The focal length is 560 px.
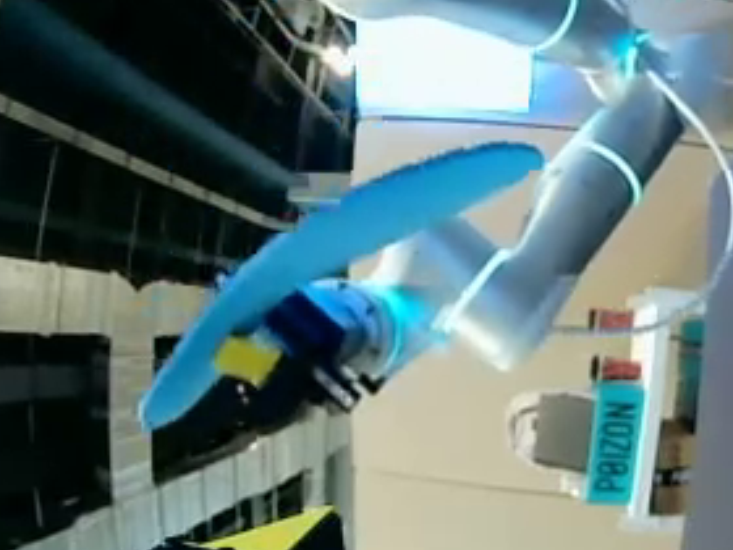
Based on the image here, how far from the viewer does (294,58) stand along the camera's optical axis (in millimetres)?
6133

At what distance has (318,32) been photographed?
20.782 ft

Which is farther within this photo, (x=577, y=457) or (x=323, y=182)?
(x=323, y=182)

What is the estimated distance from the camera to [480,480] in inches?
91.03

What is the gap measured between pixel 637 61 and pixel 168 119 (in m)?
4.907

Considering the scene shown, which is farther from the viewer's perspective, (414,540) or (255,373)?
(414,540)

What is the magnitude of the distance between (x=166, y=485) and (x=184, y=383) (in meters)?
5.392

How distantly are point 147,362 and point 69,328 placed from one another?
3.181ft

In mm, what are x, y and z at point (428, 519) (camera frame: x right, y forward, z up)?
(236, 2399, -1132)

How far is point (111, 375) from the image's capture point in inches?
174.19

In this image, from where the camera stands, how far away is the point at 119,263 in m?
4.502

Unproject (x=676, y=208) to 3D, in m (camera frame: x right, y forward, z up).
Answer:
(1.193, 1.910, 0.280)

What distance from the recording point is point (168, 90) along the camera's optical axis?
4.520 metres

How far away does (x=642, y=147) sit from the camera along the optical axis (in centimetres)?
46.6

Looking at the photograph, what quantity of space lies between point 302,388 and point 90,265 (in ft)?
14.671

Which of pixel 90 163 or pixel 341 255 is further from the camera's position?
pixel 90 163

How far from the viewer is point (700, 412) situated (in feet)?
2.713

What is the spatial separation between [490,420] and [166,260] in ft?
12.363

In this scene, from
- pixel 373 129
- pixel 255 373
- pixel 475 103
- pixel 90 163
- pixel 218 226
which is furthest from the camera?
pixel 218 226

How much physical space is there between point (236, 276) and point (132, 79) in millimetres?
4665

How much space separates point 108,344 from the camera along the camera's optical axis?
4.418 metres

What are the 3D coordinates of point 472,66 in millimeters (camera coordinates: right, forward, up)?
(345, 1884, 755)

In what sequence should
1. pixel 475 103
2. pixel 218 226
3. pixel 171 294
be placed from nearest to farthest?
pixel 475 103, pixel 171 294, pixel 218 226
